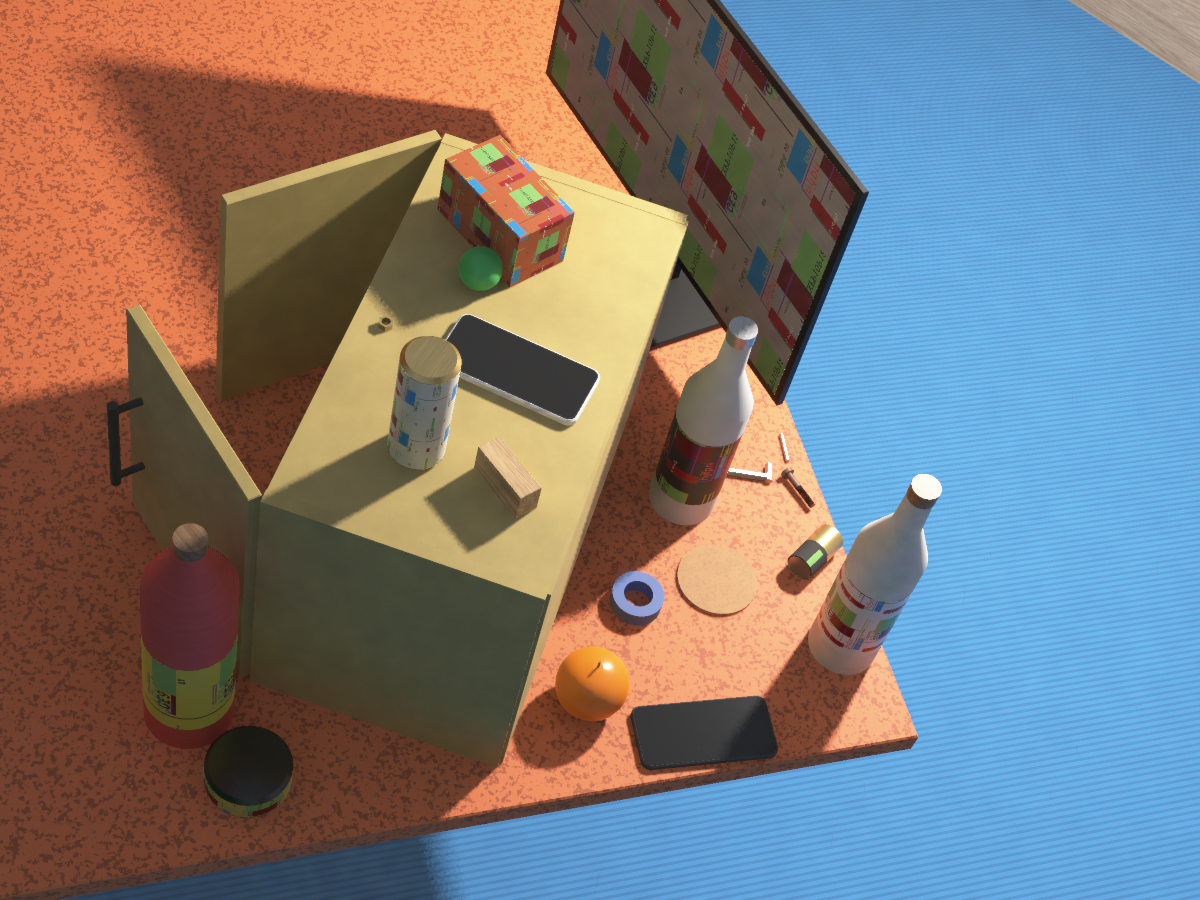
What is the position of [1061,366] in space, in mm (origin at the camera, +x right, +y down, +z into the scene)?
(808, -146, 3388)

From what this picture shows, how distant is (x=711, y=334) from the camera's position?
7.653 feet

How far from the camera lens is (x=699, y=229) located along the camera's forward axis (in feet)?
7.254

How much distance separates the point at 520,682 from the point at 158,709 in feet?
1.153

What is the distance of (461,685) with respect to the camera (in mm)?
1840

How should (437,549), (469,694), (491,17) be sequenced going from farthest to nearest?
(491,17), (469,694), (437,549)

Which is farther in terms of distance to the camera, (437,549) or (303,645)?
(303,645)

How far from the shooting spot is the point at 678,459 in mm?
2078

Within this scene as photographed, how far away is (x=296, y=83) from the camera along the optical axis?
8.071 feet

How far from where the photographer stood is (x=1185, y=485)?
327.6 cm

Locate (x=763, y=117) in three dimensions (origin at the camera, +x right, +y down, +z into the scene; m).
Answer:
(0.171, -0.347, 2.020)

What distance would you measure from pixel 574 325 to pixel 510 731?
1.318ft

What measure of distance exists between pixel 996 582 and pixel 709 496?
43.42 inches

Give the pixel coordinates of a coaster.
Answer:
(716,580)

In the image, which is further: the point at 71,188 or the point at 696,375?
the point at 71,188

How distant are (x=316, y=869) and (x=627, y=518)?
785mm

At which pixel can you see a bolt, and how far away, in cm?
(797,486), 220.6 cm

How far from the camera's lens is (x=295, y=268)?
2032 mm

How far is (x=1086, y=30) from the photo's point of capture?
3.951 metres
